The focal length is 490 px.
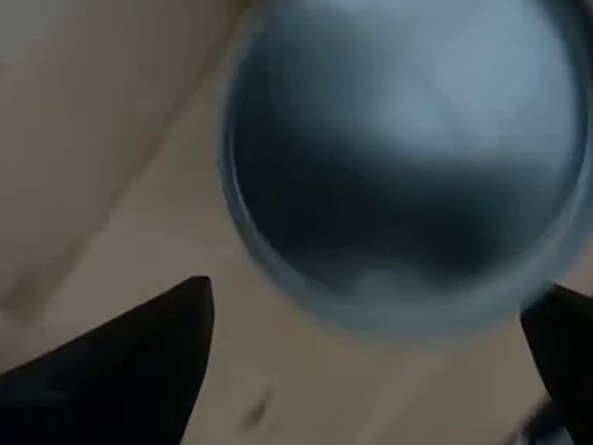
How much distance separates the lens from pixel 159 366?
0.081 meters

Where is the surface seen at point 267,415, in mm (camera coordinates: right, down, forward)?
(-12, 82, 208)

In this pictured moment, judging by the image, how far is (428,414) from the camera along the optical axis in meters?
0.218

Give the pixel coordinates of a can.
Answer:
(419, 154)

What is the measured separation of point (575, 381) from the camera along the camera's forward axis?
0.083m

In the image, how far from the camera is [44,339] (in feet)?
0.617

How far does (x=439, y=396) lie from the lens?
0.216m

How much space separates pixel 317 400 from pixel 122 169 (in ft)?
0.402

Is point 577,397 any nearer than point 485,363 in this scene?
Yes

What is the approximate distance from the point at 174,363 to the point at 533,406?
0.202 m

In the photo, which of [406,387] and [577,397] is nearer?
[577,397]

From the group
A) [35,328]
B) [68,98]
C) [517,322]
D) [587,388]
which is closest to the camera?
[587,388]

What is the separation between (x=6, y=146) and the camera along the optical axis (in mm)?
167

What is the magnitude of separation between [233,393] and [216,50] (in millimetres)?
133

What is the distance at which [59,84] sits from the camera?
0.164m

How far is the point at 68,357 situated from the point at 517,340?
0.197m

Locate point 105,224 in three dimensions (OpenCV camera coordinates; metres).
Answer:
(-0.068, 0.001, 0.178)

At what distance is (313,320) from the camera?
0.650 feet
